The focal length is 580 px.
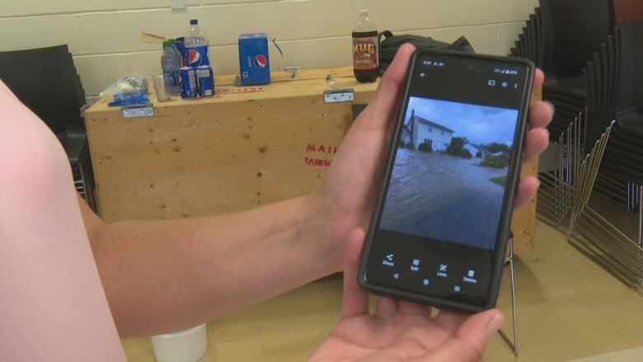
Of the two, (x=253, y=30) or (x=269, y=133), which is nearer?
(x=269, y=133)

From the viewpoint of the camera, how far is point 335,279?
7.42 ft

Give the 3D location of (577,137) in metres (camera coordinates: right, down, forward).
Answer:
(1.10, -0.19, 2.50)

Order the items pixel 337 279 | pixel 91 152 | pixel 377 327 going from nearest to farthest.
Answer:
pixel 377 327 → pixel 91 152 → pixel 337 279

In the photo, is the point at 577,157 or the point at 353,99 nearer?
the point at 353,99

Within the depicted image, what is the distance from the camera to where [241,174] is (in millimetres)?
2006

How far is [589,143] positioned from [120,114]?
5.74 ft

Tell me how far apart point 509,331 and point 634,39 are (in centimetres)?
112

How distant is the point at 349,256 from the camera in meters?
0.69

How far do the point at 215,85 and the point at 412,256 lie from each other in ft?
5.58

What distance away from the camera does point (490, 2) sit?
107 inches

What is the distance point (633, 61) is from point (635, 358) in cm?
102

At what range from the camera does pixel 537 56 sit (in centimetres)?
263

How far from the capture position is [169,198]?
6.55ft

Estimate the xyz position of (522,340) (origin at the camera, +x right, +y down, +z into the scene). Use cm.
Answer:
(63, 50, 183)

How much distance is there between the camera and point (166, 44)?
6.59ft

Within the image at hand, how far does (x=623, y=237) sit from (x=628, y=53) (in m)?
0.76

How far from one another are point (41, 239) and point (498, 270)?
0.46 m

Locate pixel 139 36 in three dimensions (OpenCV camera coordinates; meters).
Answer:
(-0.76, -0.61, 2.44)

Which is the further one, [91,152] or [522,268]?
[522,268]

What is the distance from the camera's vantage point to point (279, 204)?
84cm

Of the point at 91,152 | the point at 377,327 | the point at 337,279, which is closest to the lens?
the point at 377,327

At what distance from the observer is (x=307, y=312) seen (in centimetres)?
207
